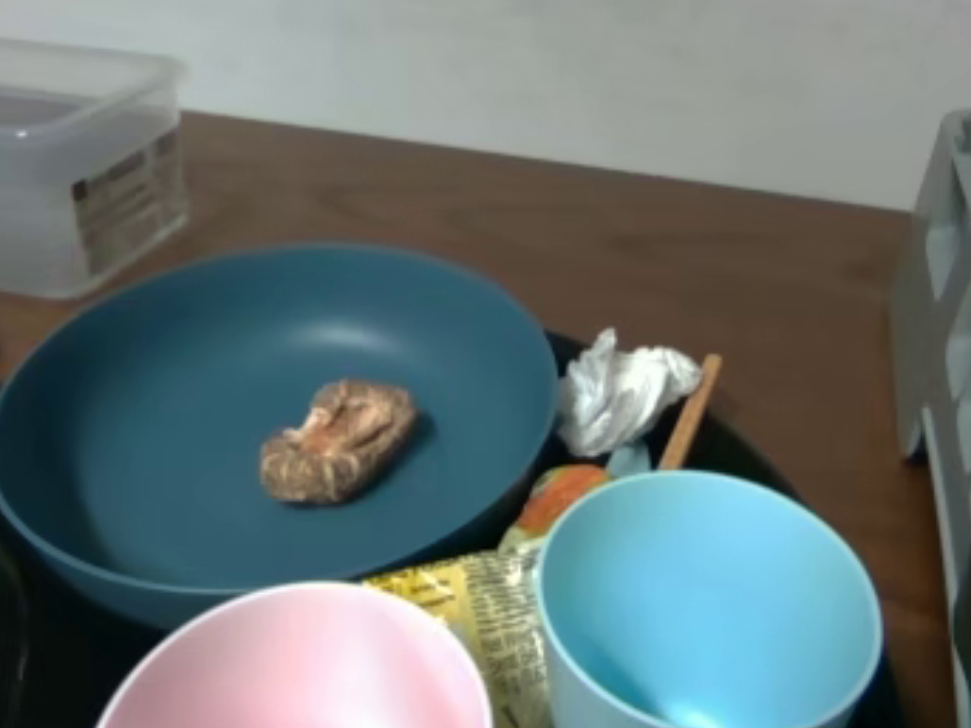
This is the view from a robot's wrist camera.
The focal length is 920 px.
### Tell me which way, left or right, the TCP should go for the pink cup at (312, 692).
Left.

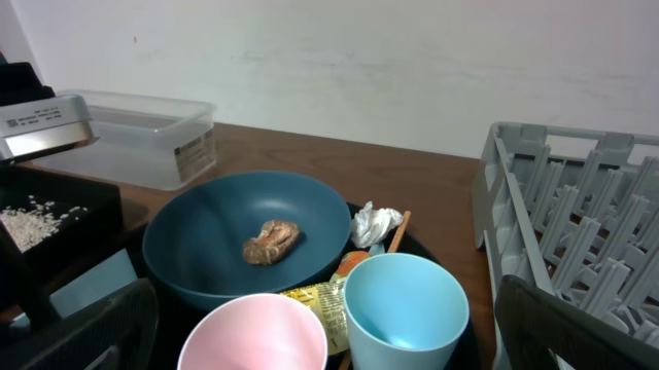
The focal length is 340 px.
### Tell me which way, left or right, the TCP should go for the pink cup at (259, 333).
Left.

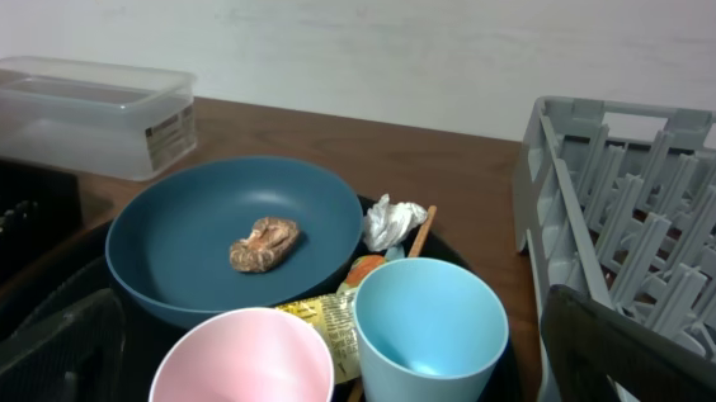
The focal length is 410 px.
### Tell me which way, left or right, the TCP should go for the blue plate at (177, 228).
Left.

